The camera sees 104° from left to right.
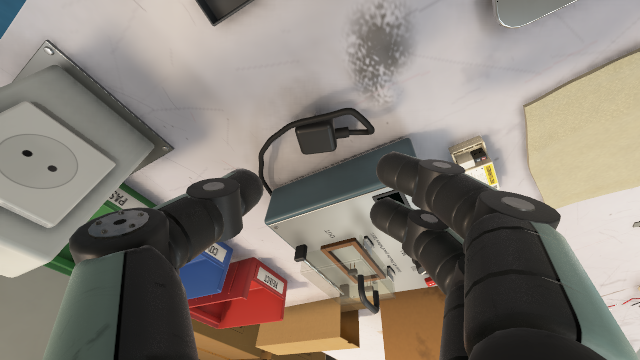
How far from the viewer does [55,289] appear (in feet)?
6.017

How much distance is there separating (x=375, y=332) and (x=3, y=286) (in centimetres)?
239.2

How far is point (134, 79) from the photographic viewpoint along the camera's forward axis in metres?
0.271

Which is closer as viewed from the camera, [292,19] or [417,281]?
[292,19]

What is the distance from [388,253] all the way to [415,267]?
0.184 ft

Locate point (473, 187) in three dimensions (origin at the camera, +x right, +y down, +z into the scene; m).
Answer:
(0.061, 0.003, 0.100)

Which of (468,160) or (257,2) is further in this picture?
(468,160)

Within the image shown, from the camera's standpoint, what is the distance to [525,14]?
0.193 m

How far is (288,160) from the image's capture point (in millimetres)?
335

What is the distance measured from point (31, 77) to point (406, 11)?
351mm

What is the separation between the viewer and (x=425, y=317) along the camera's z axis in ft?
1.620

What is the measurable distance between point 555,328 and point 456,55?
0.251 m

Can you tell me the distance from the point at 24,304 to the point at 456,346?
2.703 metres

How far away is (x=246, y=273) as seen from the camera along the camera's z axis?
0.494m

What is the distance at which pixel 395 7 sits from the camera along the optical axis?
21.0 centimetres

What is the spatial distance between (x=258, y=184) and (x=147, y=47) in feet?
0.706

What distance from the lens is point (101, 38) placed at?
244 mm

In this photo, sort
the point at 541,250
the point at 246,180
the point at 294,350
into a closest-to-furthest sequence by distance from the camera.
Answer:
1. the point at 541,250
2. the point at 246,180
3. the point at 294,350

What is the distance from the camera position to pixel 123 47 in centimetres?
24.9

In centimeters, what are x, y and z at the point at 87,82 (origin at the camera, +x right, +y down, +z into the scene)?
(-25.2, -10.6, 27.3)

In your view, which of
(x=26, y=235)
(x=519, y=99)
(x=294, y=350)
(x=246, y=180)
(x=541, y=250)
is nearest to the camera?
(x=541, y=250)

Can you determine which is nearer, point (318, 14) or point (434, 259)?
point (434, 259)

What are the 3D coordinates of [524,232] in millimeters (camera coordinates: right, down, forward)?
(56, 14, 68)
